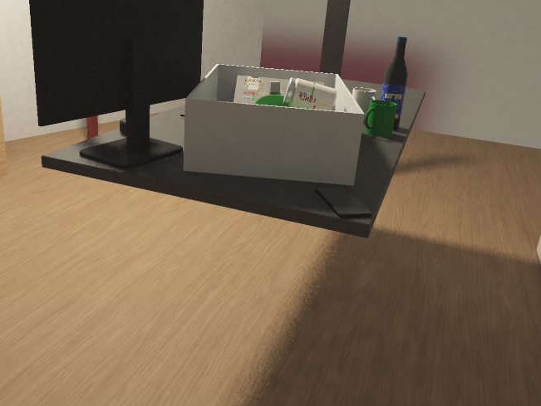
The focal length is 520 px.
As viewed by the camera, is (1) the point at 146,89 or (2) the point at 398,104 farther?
(2) the point at 398,104

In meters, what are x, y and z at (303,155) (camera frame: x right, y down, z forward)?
(0.076, -0.109, 1.199)

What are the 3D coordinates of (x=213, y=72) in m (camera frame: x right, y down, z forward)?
(-0.174, -0.397, 1.577)

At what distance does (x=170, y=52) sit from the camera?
1.330 m

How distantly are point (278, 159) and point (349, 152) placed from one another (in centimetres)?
16.2

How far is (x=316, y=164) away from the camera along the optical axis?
47.52 inches

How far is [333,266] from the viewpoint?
2745 mm

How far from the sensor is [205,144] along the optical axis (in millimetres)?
1194

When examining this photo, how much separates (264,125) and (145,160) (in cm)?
30.1

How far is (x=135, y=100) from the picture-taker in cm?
122.7

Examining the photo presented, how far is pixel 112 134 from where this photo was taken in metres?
1.452

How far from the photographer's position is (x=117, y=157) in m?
1.238

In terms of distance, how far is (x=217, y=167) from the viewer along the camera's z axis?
3.984 ft

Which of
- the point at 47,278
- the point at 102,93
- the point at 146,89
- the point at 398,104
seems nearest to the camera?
the point at 102,93

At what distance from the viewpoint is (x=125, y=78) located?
121.6 cm

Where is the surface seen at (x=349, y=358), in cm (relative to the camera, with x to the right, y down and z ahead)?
(30.7, 60.5, 206.7)

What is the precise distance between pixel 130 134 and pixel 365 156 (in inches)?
25.04

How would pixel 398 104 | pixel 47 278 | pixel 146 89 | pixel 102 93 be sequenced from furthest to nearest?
1. pixel 47 278
2. pixel 398 104
3. pixel 146 89
4. pixel 102 93

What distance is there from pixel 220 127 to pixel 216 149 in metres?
0.052

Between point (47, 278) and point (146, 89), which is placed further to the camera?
point (47, 278)

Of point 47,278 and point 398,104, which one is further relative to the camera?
point 47,278

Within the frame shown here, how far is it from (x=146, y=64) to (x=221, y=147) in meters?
0.274

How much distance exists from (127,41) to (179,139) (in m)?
0.345
